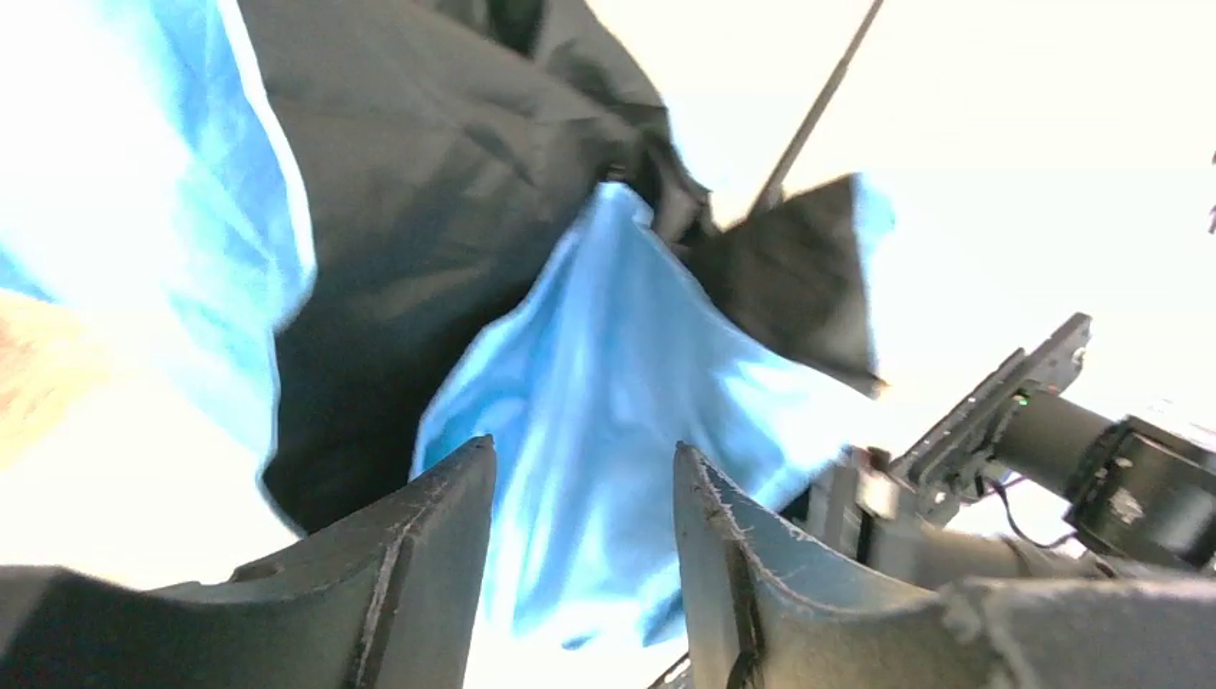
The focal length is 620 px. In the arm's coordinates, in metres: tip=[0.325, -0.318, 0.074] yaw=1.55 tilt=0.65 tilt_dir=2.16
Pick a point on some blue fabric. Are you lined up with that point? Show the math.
Blue fabric: at (614, 372)
Spot straight below the gripper: (528, 390)
Offset right in the image ≈ 0.022 m
Offset up in the image ≈ 0.005 m
Image right, in the arm's axes = (cos(yaw), sin(yaw)) = (cos(1.55), sin(1.55)) = (0.021, 1.000)
Image up, in the arm's axes = (-sin(yaw), cos(yaw)) = (-1.000, 0.021)
Move = offset right · image right + offset up · image up = 0.022 · (0.021, 1.000) + 0.005 · (-1.000, 0.021) = (-0.005, 0.022) m
Goal = tip + move = (0.325, -0.318) + (-0.005, 0.022) = (0.320, -0.296) m
Length of the move = √((-0.005)² + 0.022²) = 0.023 m
Lined up (within 0.02 m)? 0.023 ≥ 0.02, so no
